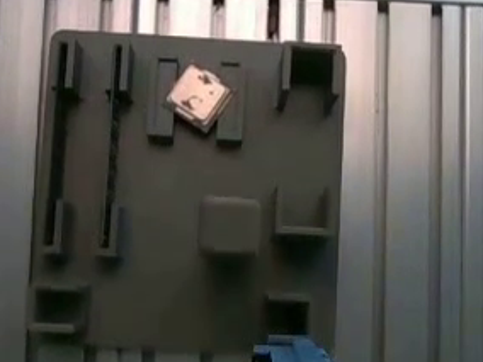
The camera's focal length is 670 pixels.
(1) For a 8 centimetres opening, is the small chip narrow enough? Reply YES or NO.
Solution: YES
